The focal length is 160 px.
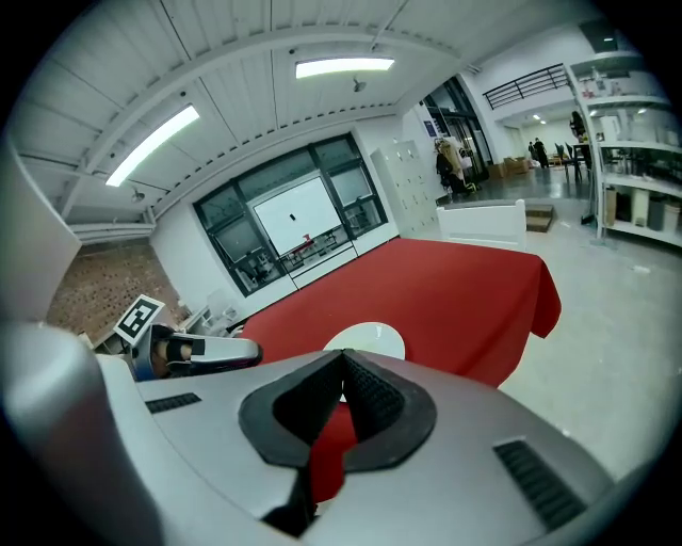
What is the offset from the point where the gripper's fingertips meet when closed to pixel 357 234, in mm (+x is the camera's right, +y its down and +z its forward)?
(276, -905, 2887)

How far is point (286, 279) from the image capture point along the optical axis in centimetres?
273.0

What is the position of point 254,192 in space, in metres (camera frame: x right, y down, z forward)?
(-1.555, -1.506, 2.404)

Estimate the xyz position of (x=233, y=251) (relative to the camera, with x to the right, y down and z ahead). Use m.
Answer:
(-1.956, -0.495, 2.537)

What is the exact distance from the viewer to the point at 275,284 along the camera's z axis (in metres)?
2.706

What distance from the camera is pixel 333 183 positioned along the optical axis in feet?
8.817

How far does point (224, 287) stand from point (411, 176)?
3755 mm

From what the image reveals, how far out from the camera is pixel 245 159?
2.075 metres

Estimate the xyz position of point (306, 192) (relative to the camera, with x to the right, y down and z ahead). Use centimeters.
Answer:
(-52.9, -123.5, 211.0)

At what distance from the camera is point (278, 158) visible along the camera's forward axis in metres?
2.369

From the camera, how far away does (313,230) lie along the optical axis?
2263 mm

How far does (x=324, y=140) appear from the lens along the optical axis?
246.5cm

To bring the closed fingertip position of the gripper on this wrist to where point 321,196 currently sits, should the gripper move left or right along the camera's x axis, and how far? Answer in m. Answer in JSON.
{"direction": "left", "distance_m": 0.313}

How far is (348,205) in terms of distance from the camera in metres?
2.828

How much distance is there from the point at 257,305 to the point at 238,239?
1.233 meters

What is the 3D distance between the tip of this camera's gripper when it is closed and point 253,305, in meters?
3.081

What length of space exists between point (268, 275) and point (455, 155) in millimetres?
4060

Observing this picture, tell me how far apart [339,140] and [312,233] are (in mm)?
2028

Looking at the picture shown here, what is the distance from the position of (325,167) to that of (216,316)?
321.5 centimetres

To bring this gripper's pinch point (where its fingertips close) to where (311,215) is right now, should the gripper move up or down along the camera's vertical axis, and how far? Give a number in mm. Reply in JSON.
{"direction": "up", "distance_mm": 959}

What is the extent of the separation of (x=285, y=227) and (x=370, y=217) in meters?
1.660

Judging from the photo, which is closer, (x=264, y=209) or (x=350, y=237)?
(x=264, y=209)

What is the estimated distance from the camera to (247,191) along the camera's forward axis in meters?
2.375
